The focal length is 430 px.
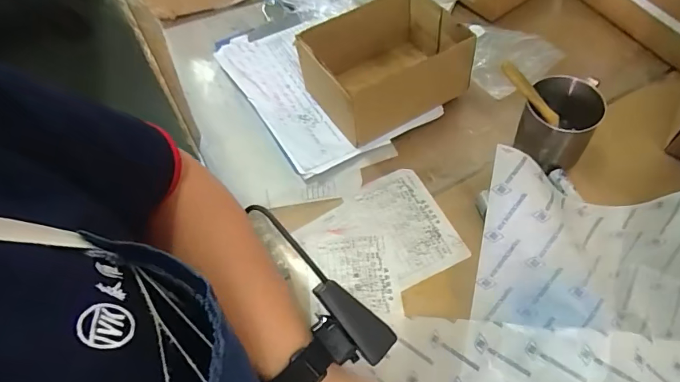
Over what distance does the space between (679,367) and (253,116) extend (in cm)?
58.6

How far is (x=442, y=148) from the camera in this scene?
1.914 feet

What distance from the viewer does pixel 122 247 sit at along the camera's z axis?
7.82 inches

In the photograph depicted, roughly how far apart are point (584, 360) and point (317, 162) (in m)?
0.378

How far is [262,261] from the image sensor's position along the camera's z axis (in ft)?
1.161

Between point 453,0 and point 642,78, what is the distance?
12.23 inches

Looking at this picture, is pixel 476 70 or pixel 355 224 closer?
pixel 355 224

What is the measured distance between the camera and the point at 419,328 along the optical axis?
0.427 m

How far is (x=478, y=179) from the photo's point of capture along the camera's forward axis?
54.6 cm

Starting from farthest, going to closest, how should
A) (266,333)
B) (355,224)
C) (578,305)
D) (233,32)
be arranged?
1. (233,32)
2. (355,224)
3. (578,305)
4. (266,333)

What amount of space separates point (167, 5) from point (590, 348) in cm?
82.7

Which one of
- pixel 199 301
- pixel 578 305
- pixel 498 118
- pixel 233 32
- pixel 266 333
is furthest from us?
pixel 233 32

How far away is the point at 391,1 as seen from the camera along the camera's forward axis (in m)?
0.635

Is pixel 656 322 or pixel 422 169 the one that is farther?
pixel 422 169

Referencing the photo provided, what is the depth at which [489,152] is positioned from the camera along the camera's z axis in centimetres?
56.0

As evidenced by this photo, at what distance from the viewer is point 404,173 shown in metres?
0.563

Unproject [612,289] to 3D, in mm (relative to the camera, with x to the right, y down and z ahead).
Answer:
(279, 100, 405)

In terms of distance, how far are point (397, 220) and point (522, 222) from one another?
0.163 m

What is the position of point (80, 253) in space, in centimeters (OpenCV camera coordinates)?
(-10.6, 2.7, 19.3)

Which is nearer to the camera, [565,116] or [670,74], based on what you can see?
[565,116]

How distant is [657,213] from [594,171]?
0.219 metres

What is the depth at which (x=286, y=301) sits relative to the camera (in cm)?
34.0

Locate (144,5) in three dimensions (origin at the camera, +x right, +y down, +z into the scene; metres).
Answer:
(-0.328, -0.313, 0.825)
